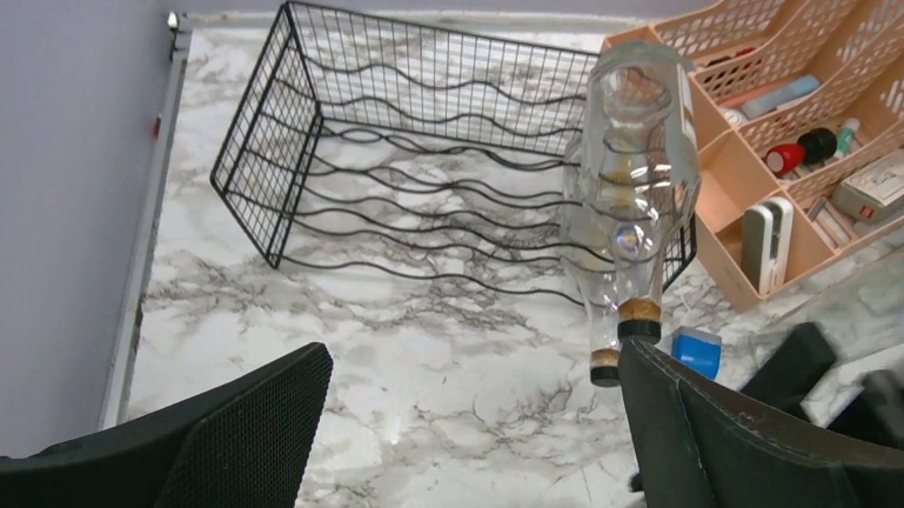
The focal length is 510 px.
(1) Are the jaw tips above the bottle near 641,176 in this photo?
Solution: No.
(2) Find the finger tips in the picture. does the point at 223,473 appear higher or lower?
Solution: Lower.
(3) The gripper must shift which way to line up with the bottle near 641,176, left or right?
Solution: Right.
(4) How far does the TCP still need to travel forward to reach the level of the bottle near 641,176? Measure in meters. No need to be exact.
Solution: 0.21 m.
